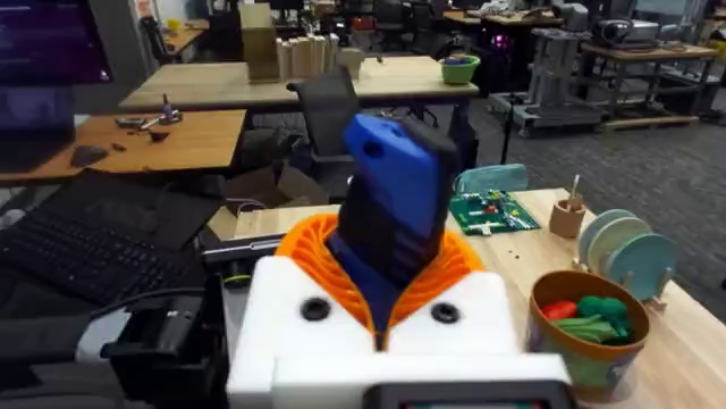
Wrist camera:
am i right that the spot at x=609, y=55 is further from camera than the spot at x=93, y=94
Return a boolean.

true

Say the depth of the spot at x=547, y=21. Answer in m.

approx. 4.49 meters

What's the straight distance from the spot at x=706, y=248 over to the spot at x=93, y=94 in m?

approx. 3.48 meters

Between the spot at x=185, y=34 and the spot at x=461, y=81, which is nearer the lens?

the spot at x=461, y=81

